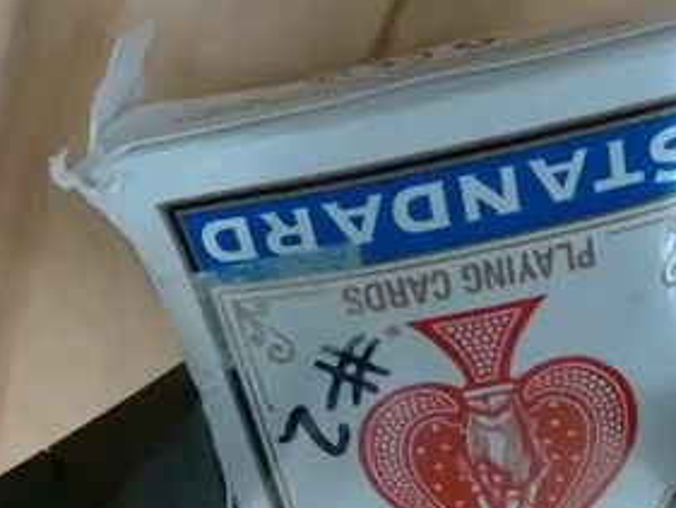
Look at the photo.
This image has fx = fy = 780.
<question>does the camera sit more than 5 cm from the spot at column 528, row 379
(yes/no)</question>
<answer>Yes</answer>
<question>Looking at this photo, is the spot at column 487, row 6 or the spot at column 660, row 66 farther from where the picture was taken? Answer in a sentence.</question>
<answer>When the spot at column 487, row 6 and the spot at column 660, row 66 are compared by camera distance, the farther is the spot at column 487, row 6.</answer>
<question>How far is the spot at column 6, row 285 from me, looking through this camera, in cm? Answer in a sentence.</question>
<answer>The spot at column 6, row 285 is at a depth of 12.4 cm.</answer>
